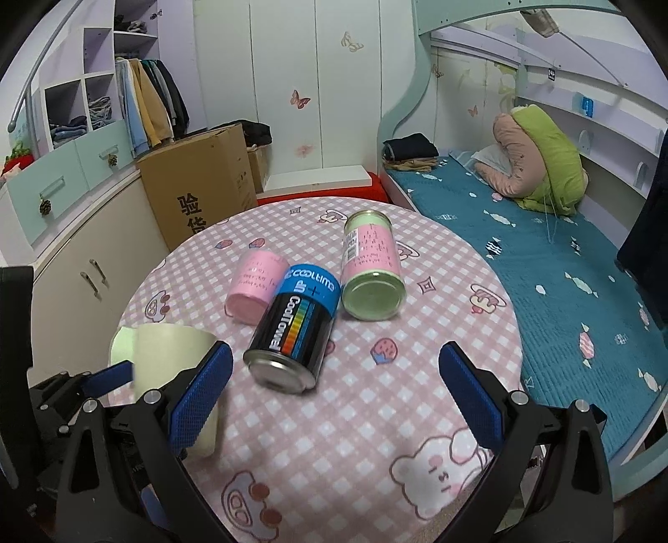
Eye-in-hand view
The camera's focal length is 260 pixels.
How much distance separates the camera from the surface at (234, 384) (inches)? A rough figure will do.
9 inches.
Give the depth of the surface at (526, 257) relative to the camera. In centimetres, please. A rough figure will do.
I'd say 78 centimetres.
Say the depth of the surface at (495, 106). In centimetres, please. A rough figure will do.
I'd estimate 136 centimetres.
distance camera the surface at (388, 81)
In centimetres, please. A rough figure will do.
Estimated at 131 centimetres.
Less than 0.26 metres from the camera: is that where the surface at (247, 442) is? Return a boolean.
true
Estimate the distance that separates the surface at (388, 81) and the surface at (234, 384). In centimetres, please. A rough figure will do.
About 178 centimetres, straight-line.
